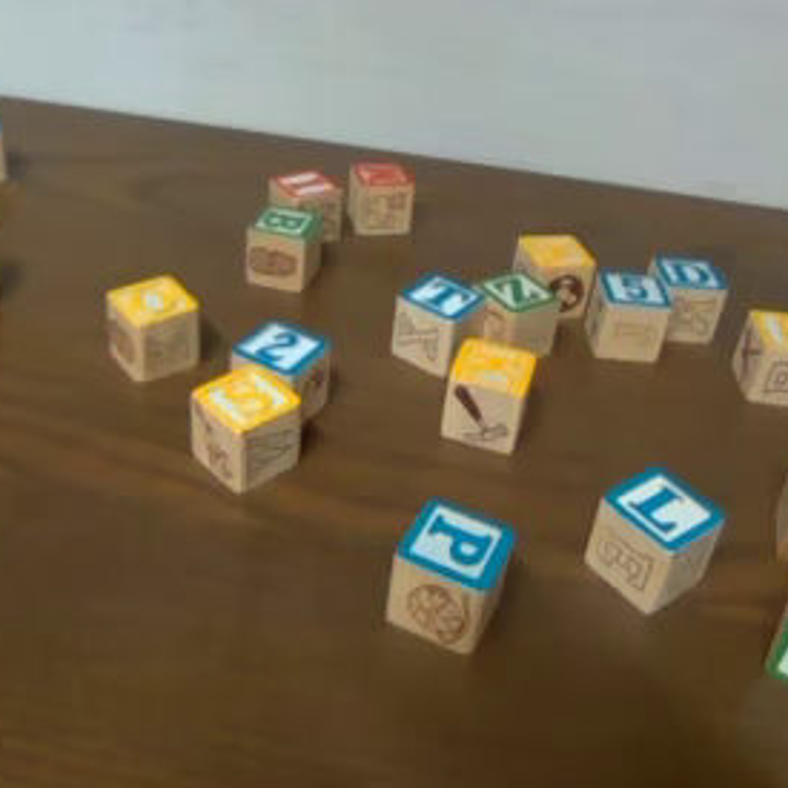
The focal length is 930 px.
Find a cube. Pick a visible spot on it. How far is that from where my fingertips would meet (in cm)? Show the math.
Where the fingertips would meet: pixel (358, 661), depth ≈ 9.5 cm
Cube: pixel (660, 525), depth ≈ 30.1 cm
Ahead = object depth - fingertip depth = 30.1 - 9.5 = 20.6 cm
Right of the fingertips ≈ 9.8 cm
Down from the fingertips ≈ 3.2 cm
Straight-line distance = sqrt(ahead^2 + right^2 + down^2) = sqrt(20.6^2 + 9.8^2 + 3.2^2) = 23.0 cm
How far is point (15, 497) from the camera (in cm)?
33.1
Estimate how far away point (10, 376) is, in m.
0.388
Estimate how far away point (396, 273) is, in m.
0.486
